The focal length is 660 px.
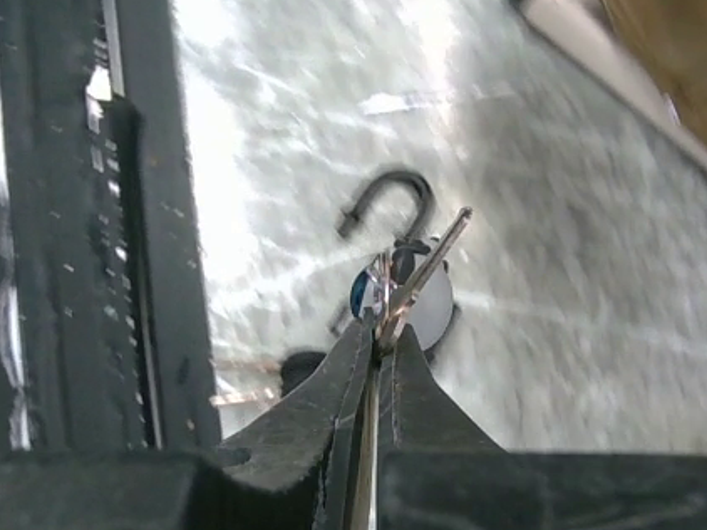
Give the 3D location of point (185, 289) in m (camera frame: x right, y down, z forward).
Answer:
(-0.094, 0.014, 0.377)

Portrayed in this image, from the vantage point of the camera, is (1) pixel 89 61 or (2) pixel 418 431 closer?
(2) pixel 418 431

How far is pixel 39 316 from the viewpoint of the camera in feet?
1.226

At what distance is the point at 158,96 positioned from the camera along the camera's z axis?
39.1cm

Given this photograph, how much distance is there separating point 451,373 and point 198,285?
149 mm

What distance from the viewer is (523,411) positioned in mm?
356

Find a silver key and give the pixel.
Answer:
(438, 255)

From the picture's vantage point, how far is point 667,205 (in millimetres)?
365

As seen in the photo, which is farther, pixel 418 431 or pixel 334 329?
pixel 334 329

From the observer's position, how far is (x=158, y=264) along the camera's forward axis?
1.247 feet

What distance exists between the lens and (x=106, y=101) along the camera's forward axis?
0.390 metres

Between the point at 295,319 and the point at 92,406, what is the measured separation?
11.8 cm

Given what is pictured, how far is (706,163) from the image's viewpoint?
0.349m

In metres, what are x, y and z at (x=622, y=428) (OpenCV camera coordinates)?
(0.148, 0.090, 0.352)

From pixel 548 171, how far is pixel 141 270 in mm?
238

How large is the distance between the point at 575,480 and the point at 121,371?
368 millimetres

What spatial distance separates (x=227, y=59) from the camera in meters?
0.389

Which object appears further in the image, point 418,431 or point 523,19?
point 523,19
